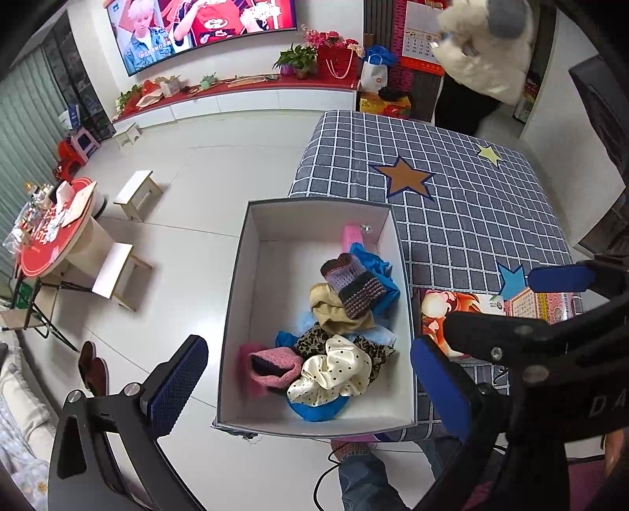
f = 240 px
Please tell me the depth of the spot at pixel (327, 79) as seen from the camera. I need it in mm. about 1397 millimeters
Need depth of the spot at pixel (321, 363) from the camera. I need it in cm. about 22.7 centimeters
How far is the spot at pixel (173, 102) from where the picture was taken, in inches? about 62.8 inches
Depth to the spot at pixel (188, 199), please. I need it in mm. about 1295 millimeters
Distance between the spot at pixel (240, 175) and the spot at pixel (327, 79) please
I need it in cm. about 101.7 centimeters
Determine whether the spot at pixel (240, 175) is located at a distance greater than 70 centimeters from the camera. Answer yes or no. yes
